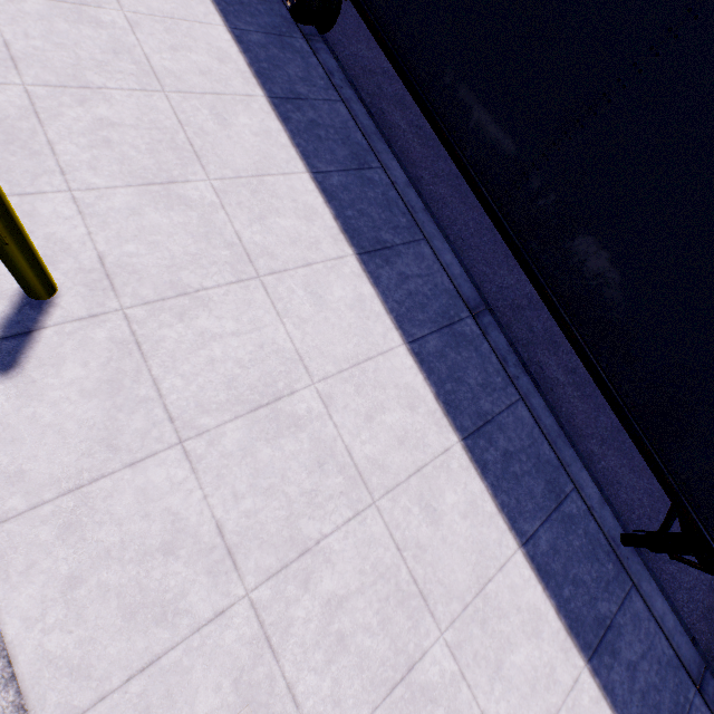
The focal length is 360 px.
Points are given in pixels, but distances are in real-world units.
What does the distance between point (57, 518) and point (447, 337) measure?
4.01m

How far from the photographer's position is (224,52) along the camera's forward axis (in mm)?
4684

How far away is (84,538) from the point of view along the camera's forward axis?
2416mm

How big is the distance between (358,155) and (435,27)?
1608 millimetres

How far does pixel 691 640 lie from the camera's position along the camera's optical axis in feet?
15.1

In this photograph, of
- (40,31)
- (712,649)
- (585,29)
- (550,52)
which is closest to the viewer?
(585,29)

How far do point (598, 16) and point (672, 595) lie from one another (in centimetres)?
669

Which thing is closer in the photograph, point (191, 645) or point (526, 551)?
point (191, 645)

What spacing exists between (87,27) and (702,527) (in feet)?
27.2

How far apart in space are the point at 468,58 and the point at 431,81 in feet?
1.67

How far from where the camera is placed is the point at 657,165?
288 centimetres

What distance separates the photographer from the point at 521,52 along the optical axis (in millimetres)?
3348

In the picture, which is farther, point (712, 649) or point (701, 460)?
point (712, 649)

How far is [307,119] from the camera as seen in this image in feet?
16.0

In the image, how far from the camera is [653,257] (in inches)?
122

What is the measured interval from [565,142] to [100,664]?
17.7 ft

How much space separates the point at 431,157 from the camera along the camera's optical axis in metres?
6.25

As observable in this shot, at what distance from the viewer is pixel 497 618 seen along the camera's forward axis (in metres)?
3.41

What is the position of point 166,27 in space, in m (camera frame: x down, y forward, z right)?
(-4.09, 4.43, -2.36)

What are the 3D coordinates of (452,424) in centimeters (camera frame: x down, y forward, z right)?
(76, 402, 108)

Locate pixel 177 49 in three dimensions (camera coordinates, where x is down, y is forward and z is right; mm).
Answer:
(-3760, 4367, -2190)

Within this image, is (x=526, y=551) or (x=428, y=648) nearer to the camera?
(x=428, y=648)

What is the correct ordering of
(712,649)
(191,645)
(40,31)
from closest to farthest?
(191,645) < (40,31) < (712,649)
